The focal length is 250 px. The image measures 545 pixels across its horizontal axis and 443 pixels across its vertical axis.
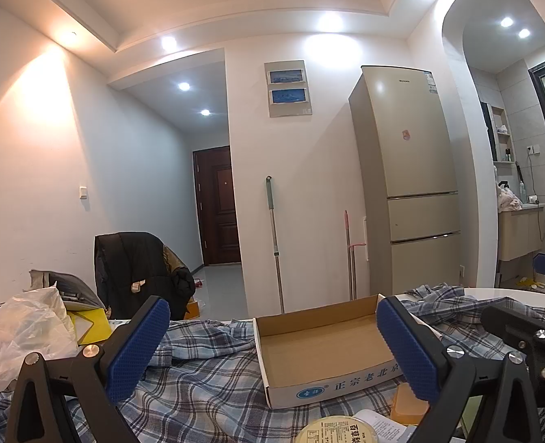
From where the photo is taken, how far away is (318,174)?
5.836 ft

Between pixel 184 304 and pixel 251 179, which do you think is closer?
pixel 184 304

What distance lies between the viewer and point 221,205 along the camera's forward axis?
4.501m

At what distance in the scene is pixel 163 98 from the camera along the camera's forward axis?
2664mm

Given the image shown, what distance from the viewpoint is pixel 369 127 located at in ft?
4.569

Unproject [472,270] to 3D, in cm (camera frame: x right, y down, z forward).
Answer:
(146.8, 35.6, 137.6)

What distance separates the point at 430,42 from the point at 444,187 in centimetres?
129.1

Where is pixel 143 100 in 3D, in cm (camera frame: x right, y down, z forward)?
(-163.3, -153.2, 259.5)

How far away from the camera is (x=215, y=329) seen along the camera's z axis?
0.408 meters

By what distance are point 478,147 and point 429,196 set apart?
66.7 centimetres

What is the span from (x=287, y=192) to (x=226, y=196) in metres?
2.858

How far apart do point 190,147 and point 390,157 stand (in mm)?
4040

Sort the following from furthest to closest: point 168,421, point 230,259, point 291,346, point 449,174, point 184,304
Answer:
point 230,259
point 184,304
point 449,174
point 291,346
point 168,421

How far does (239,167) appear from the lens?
5.953 ft

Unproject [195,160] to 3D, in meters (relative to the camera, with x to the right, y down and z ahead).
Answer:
(-1.471, -1.171, 4.525)

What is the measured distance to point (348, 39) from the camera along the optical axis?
170.2cm

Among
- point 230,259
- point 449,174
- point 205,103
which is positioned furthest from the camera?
point 230,259

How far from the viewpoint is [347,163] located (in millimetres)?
1760

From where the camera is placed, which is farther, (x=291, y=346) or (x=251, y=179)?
(x=251, y=179)

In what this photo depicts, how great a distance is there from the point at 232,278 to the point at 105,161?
2353 millimetres

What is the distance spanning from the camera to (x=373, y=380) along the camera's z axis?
23.9 centimetres

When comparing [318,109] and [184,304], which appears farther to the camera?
[318,109]

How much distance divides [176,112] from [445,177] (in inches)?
133.65
